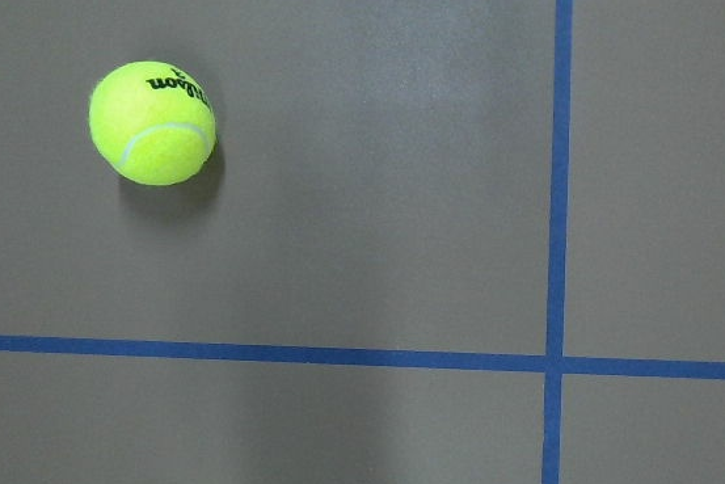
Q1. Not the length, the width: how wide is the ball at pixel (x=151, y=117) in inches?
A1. 2.6

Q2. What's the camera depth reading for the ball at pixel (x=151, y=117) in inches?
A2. 12.8

